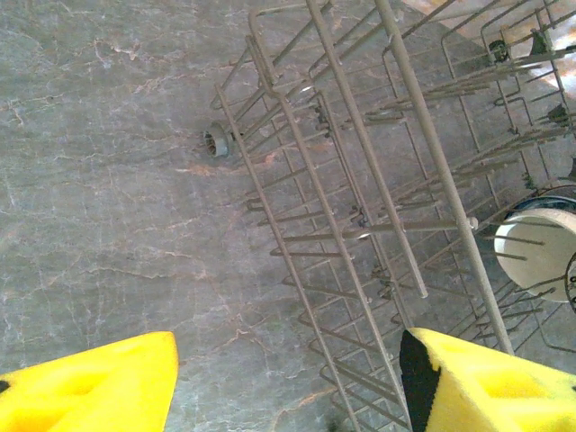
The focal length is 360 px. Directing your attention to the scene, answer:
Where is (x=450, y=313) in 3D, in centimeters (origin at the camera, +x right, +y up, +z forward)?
(22.2, -12.9, 46.8)

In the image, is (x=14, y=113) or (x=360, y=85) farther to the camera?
(x=360, y=85)

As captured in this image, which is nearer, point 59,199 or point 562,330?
point 59,199

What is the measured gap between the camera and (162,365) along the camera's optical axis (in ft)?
0.279

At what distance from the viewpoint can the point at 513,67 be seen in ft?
1.714

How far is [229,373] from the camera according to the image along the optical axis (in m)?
0.337

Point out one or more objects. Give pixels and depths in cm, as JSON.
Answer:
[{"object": "grey marbled tabletop", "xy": [109, 199], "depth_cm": 30.9}, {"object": "small rack wheel", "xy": [217, 143], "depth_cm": 32.2}, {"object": "cream-white bowl", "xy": [540, 247], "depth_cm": 43.5}]

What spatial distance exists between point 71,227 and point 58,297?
0.190 feet

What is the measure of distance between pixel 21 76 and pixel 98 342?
231mm

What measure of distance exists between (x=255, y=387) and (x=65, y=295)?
192 millimetres

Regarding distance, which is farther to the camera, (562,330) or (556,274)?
(562,330)

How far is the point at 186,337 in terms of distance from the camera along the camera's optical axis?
32.4cm

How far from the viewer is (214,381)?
0.331 meters

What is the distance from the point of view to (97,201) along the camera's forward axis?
30.5cm

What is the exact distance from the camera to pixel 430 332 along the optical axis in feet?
0.284

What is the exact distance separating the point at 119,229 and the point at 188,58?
182 mm

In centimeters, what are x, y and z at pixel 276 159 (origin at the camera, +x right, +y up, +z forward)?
(-0.7, 6.2, 38.3)

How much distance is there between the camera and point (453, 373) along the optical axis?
0.218 ft
